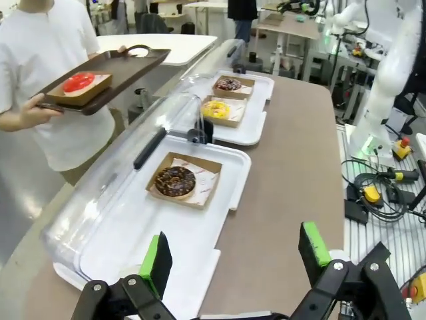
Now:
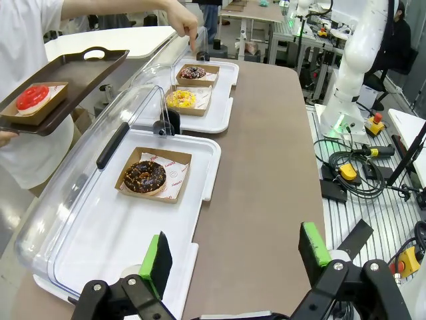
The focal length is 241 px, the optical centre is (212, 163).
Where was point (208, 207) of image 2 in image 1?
[233, 216]
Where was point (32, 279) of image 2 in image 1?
[51, 267]
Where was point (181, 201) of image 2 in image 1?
[208, 208]
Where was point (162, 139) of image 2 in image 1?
[195, 146]
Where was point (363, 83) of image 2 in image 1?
[394, 106]
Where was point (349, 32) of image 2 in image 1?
[382, 52]
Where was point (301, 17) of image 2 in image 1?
[337, 36]
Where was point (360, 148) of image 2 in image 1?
[385, 171]
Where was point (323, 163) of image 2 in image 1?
[349, 183]
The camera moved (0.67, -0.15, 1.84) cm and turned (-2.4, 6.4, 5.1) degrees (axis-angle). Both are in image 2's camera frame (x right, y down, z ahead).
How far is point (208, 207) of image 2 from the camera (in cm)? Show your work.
In image 1: (233, 216)
Lens distortion: small
Without the rotation = (233, 216) rotated by (2.4, -6.4, -5.1) degrees = (210, 204)
Shift in y = 204 - 207 = -3 px, too small to triangulate
Depth ≈ 49.9 cm
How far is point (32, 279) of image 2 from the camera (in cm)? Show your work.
In image 1: (51, 267)
Lens distortion: too large to triangulate
Depth ≈ 34.8 cm
